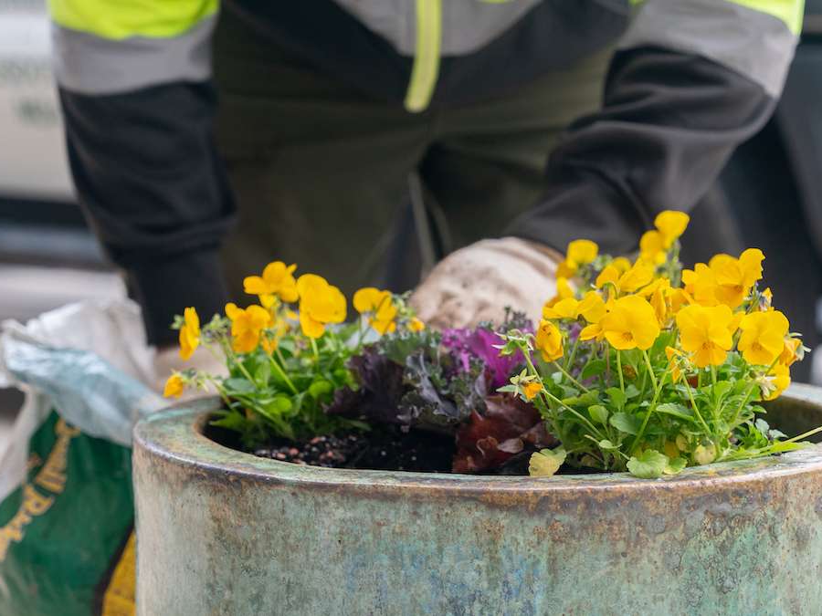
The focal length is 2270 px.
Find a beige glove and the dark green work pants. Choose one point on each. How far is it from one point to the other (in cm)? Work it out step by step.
Beige glove: at (487, 283), depth: about 160.3 cm
Dark green work pants: at (369, 161), depth: about 213.5 cm
Gap in the image plane: about 16.6 cm
Depth gap = 213.5 - 160.3 = 53.2 cm
Distance = sqrt(gap in the image plane^2 + depth gap^2) = sqrt(16.6^2 + 53.2^2) = 55.7 cm
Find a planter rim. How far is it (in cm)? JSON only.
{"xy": [244, 465], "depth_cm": 131.7}
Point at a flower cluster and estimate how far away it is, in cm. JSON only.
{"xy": [656, 359], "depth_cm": 135.4}
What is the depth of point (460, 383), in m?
1.421
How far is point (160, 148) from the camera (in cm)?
185.8
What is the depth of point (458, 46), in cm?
189.9
